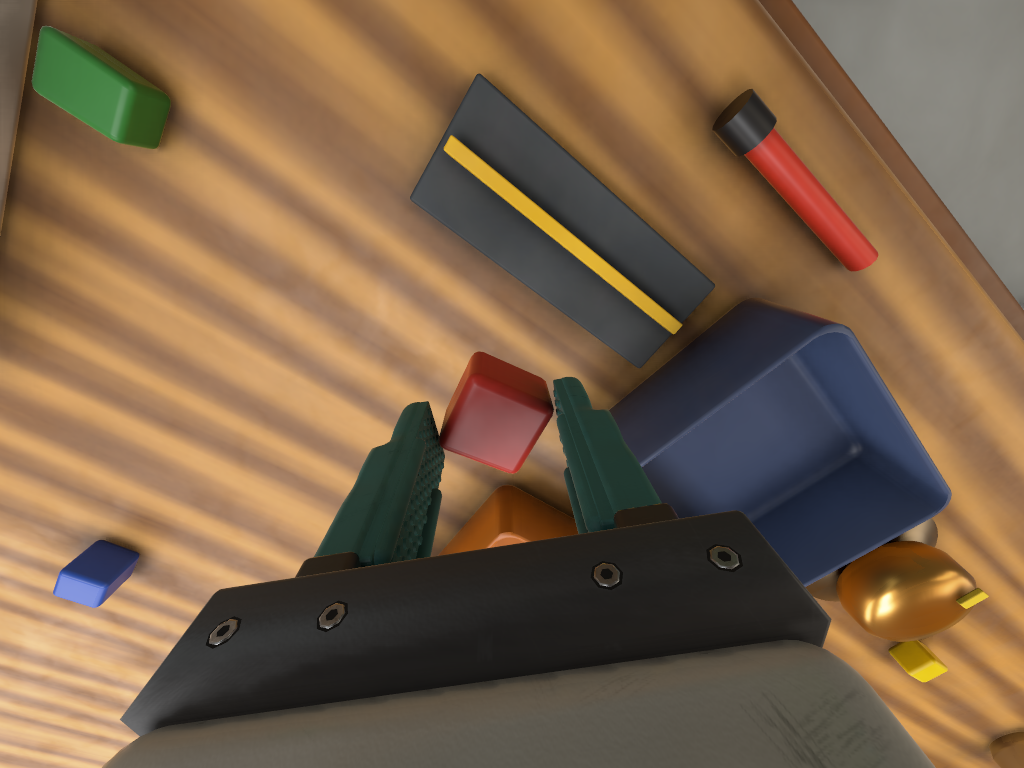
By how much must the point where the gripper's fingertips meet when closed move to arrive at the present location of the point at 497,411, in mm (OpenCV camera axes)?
(1, -4, -16)

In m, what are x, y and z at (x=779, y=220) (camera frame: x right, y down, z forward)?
(0.165, -0.101, 0.227)

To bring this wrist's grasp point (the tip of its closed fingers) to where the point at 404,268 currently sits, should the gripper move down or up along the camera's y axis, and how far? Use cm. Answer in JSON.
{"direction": "up", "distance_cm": 8.7}

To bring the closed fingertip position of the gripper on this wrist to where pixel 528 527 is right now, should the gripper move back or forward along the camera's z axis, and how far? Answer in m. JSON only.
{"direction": "forward", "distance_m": 0.117}

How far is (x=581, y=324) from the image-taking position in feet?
0.781

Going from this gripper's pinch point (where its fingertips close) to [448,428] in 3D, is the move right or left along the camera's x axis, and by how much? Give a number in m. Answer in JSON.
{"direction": "left", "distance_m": 0.018}

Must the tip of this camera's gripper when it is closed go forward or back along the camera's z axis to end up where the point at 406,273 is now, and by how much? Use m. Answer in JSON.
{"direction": "forward", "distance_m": 0.079}

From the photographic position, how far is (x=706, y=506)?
0.316 metres

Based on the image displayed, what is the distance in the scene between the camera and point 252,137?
199 millimetres

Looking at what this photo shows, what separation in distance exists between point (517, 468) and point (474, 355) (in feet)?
0.162

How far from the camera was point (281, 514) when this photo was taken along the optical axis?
0.310 m

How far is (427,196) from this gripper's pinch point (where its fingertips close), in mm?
135

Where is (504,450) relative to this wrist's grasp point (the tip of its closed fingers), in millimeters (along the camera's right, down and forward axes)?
(3, 12, -8)

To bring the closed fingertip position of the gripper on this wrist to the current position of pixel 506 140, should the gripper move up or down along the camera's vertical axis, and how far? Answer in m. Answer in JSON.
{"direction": "up", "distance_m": 0.143}

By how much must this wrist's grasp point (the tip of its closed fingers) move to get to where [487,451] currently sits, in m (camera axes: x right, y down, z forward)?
(-0.003, 0.012, -0.008)

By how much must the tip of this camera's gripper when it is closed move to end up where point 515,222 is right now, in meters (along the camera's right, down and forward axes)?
(0.008, -0.107, 0.058)

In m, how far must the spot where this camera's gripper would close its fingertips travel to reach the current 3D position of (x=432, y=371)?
0.121

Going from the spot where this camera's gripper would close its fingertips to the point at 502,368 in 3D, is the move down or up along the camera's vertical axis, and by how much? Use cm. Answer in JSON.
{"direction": "up", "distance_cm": 2.1}

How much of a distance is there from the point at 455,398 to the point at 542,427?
3.6 cm

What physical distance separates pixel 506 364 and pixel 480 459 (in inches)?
1.59
